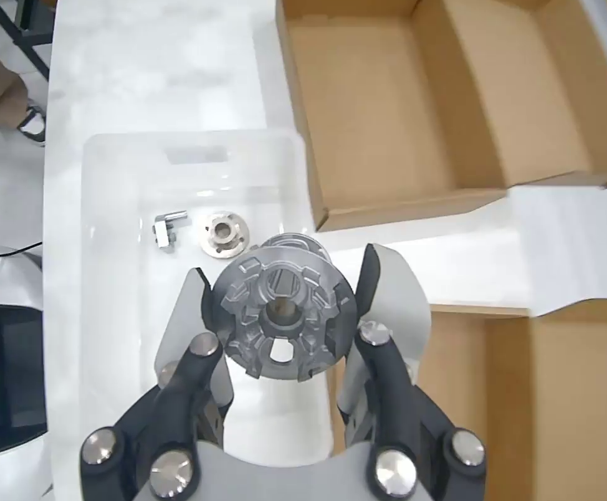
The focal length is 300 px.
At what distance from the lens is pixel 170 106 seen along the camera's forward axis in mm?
373

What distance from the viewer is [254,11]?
0.414m

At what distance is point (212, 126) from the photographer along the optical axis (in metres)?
0.374

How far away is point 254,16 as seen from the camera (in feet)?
1.352

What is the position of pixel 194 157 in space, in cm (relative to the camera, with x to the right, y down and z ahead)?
(-11.4, -9.4, 30.3)

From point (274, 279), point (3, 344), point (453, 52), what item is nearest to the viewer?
point (274, 279)

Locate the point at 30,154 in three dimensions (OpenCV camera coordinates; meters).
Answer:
(-0.871, -0.305, 0.887)

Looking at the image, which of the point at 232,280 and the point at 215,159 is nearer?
the point at 232,280

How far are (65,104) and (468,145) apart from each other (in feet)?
1.689

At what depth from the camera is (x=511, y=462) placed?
11.91 inches

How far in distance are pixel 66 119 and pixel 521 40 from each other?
65.6cm

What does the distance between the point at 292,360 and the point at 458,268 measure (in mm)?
333

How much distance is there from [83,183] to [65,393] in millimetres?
227

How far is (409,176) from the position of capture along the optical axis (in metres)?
0.395

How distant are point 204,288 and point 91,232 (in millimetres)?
200

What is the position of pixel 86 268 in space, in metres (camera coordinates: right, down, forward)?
(-0.183, 0.016, 0.244)

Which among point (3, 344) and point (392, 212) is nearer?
point (392, 212)

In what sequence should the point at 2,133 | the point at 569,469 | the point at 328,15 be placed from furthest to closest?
the point at 2,133 > the point at 328,15 > the point at 569,469

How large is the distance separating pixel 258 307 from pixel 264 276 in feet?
0.038

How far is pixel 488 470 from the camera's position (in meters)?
0.326

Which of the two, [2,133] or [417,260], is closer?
[417,260]

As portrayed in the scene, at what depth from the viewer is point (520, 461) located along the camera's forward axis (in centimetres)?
29.4

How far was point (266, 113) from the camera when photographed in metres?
0.387
